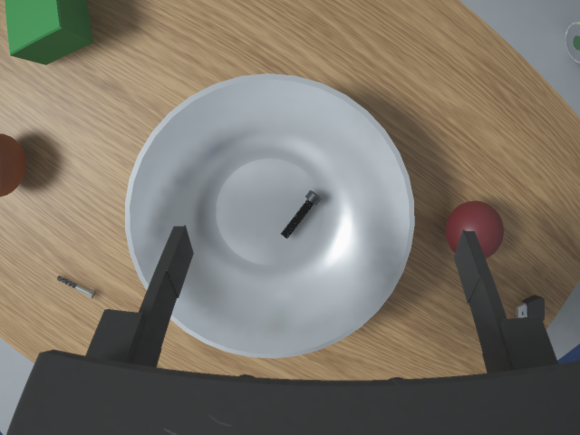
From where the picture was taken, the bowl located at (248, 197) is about 23.9 cm away.
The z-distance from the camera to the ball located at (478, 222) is 21.5 cm.
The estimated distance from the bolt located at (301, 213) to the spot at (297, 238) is 1.9 cm.
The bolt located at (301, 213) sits 23.5 cm from the camera.
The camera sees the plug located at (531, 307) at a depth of 26.0 cm.
